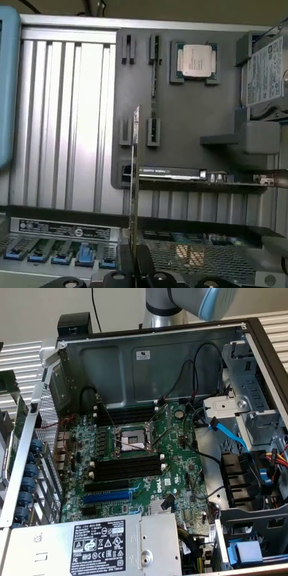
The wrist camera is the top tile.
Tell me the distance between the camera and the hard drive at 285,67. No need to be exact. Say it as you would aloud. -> Thirty centimetres.
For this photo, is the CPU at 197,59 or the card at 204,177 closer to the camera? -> The card.
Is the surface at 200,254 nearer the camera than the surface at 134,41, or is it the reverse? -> The surface at 200,254.
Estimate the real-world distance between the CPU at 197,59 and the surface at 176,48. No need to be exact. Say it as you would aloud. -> Three centimetres.
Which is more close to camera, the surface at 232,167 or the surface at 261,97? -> The surface at 261,97.
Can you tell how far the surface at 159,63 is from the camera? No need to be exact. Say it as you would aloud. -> Thirty-nine centimetres.
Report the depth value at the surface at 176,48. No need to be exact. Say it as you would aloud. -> Thirty-eight centimetres.
